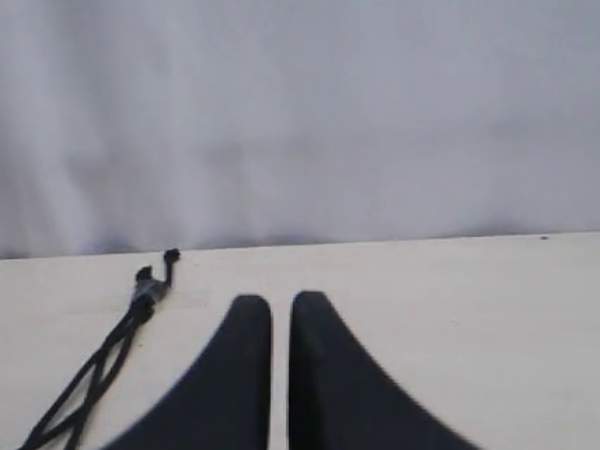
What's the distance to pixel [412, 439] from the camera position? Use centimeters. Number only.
7.3
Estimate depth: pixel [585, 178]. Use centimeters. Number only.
70.8
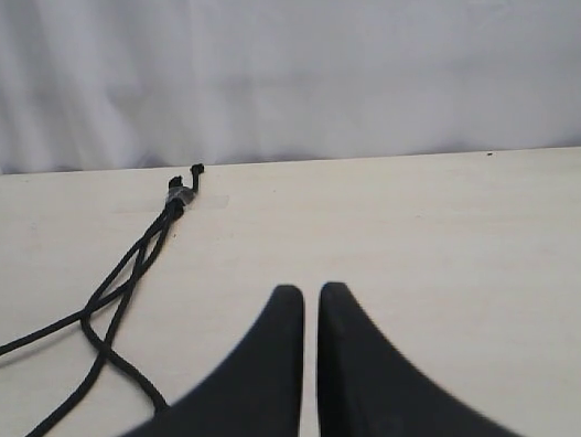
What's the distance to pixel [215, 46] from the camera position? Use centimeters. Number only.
67.0
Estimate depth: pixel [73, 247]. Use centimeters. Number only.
59.7
